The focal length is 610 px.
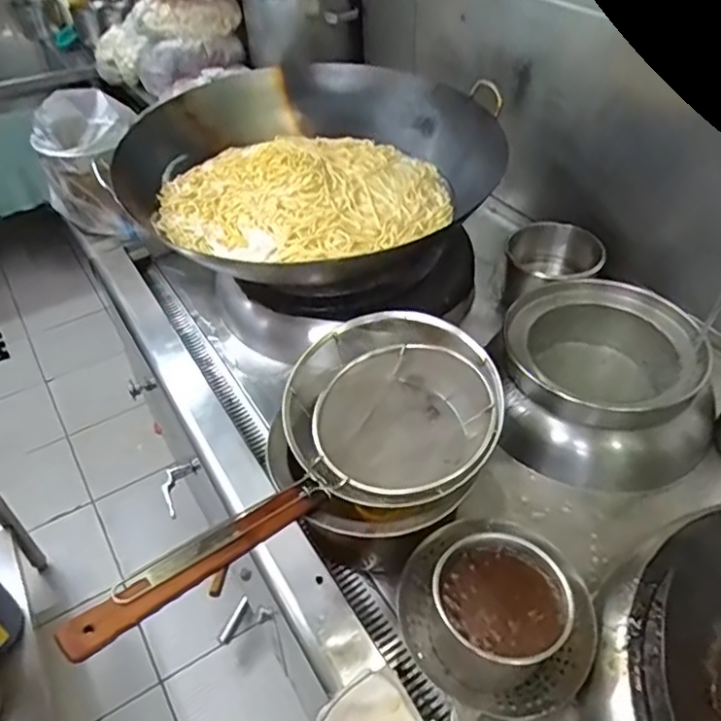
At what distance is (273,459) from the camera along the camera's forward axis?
82.5 centimetres

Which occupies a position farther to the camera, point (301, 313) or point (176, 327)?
point (176, 327)

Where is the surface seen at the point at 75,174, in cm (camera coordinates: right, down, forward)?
(-65.3, -42.6, 140.2)

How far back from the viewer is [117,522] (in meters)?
1.951

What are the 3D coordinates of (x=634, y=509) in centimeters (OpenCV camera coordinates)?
(43.1, 23.5, 96.4)

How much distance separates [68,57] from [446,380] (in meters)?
2.181

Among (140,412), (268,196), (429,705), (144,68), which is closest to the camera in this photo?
(429,705)

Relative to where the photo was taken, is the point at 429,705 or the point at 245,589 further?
the point at 245,589

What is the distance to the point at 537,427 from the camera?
1.013 m

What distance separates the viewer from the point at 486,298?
4.494ft

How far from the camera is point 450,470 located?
2.582 ft

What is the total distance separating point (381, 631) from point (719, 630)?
16.08 inches

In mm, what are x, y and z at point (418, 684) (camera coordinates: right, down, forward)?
(72, 406, 767)

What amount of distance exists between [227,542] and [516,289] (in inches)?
33.64

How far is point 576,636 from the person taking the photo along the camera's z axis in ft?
2.451

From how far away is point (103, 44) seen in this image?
6.565 feet

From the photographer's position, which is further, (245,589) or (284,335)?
(245,589)

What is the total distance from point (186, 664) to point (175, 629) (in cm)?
9.3

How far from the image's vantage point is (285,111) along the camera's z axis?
1.379 m

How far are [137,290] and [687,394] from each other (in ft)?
3.925

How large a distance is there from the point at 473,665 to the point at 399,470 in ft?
0.803

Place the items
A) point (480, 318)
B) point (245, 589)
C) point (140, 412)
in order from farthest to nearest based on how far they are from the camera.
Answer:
point (140, 412) → point (245, 589) → point (480, 318)

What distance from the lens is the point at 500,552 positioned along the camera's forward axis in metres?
0.753
